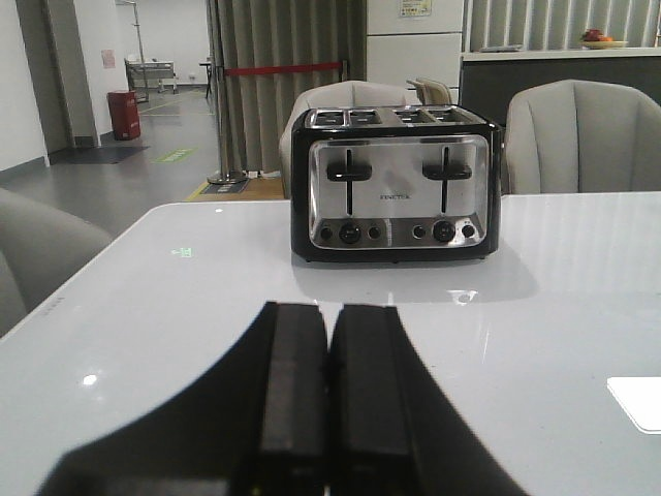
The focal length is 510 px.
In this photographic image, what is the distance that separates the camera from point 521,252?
67.6 cm

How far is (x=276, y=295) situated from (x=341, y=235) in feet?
0.363

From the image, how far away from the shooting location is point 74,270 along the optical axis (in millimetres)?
720

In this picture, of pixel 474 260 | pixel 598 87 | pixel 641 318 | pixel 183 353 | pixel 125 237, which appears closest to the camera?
pixel 183 353

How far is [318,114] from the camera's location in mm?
730

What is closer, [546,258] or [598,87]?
[546,258]

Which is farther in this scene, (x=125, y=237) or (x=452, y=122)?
(x=125, y=237)

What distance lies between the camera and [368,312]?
11.2cm

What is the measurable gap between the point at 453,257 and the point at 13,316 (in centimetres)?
56.5

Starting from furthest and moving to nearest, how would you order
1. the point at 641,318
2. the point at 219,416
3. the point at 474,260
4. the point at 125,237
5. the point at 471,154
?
1. the point at 125,237
2. the point at 474,260
3. the point at 471,154
4. the point at 641,318
5. the point at 219,416

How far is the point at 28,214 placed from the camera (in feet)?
2.307

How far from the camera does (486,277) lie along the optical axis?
60.8 centimetres

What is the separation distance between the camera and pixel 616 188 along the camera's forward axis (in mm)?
1336

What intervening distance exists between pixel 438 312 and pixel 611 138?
1069 mm

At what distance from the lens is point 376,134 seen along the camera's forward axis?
1.950 feet

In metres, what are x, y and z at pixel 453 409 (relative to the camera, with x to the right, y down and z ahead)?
(0.020, 0.030, 0.082)

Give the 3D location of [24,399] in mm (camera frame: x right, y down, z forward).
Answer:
(-251, 142, 417)

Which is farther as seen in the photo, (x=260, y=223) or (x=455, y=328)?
(x=260, y=223)

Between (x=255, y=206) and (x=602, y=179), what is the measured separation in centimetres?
96.3

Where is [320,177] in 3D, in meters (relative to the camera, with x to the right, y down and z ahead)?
(-0.013, -0.058, 0.611)

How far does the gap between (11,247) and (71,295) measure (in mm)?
155

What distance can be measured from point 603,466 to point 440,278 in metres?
0.293

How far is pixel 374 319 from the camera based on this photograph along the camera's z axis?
0.109 metres
